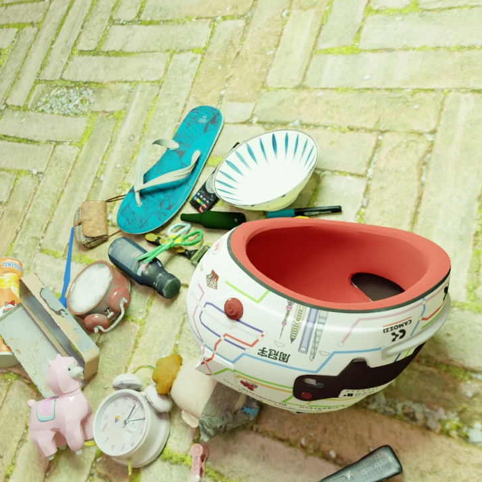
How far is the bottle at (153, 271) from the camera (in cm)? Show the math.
Edges: (110, 244), (178, 294)
Actual size parallel to the image plane ≈ 14.7 cm
Size in pixels = √((178 − 110)² + (294 − 244)²) = 84 px
Focal length ≈ 610 px
Depth = focal length × actual size / size in pixels = 610 × 14.7 / 84 = 106.8 cm
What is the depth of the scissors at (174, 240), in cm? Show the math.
Edges: (136, 258), (203, 235)
Actual size parallel to the image plane ≈ 12.2 cm
Size in pixels = √((203 − 136)² + (258 − 235)²) = 71 px
Depth = focal length × actual size / size in pixels = 610 × 12.2 / 71 = 104.8 cm
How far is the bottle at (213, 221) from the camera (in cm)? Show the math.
Edges: (180, 216), (246, 221)
Actual size parallel to the image plane ≈ 11.4 cm
Size in pixels = √((246 − 180)² + (221 − 216)²) = 66 px
Depth = focal length × actual size / size in pixels = 610 × 11.4 / 66 = 105.4 cm
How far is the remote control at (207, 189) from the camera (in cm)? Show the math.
Edges: (240, 143), (190, 204)
Actual size parallel to the image plane ≈ 14.0 cm
Size in pixels = √((240 − 190)² + (204 − 143)²) = 79 px
Depth = focal length × actual size / size in pixels = 610 × 14.0 / 79 = 108.1 cm
